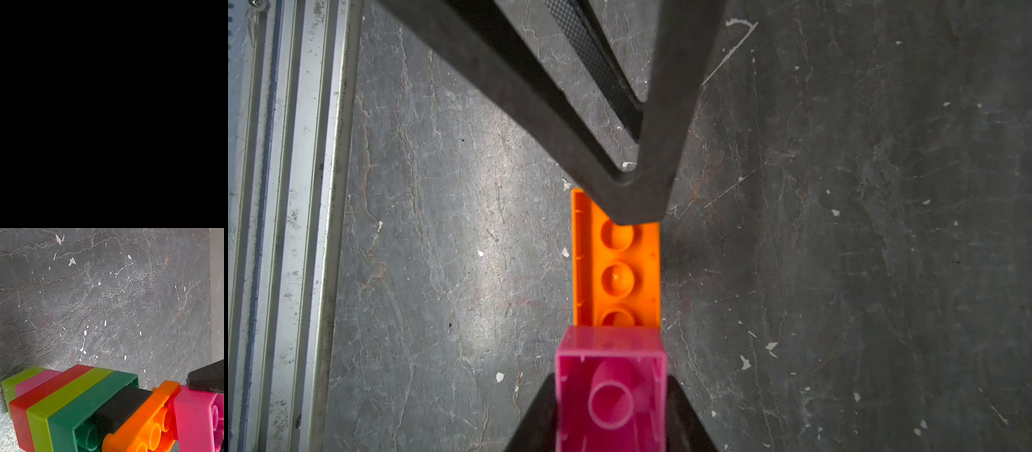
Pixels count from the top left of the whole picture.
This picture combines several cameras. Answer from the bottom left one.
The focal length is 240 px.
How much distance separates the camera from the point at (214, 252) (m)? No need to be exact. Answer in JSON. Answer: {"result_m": 0.69}
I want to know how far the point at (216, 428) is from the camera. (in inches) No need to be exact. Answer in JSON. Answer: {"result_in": 5}
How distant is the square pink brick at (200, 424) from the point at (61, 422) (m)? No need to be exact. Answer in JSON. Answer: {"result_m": 0.07}
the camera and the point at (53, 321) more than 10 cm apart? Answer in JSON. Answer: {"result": true}
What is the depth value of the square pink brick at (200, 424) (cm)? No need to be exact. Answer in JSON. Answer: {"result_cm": 12}
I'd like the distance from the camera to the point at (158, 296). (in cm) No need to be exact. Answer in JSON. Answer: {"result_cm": 40}
